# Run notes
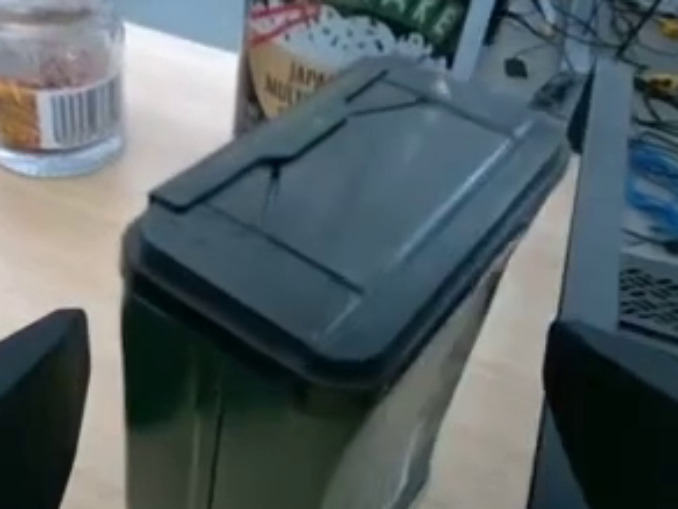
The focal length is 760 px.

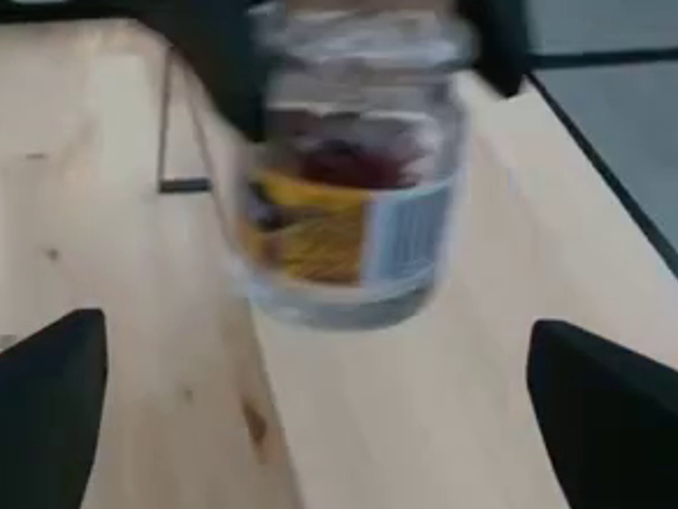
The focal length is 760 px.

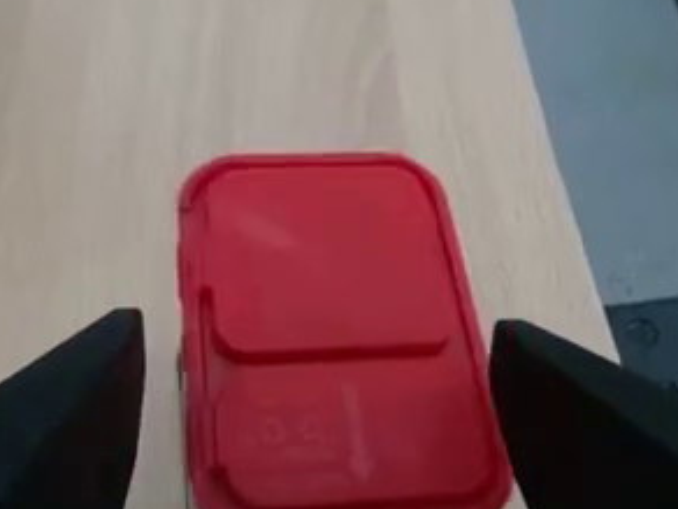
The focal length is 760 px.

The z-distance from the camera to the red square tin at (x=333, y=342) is 115 millimetres.
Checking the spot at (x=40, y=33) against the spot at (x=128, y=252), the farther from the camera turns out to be the spot at (x=40, y=33).
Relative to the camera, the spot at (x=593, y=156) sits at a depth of 1479 millimetres.
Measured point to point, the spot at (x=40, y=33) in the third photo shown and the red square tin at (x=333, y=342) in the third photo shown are 181 millimetres apart.
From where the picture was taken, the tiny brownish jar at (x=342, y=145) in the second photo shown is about 116 millimetres away.
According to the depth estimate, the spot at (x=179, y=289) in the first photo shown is 71 millimetres from the camera.
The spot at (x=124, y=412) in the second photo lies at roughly 415 millimetres from the camera.
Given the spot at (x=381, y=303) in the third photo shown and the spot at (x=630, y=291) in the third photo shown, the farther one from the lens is the spot at (x=630, y=291) in the third photo shown.
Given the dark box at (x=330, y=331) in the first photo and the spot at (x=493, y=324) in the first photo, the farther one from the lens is the spot at (x=493, y=324) in the first photo.
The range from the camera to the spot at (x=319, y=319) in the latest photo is 116 millimetres.
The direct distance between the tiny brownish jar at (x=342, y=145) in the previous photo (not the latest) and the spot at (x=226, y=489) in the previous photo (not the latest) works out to 324 millimetres.
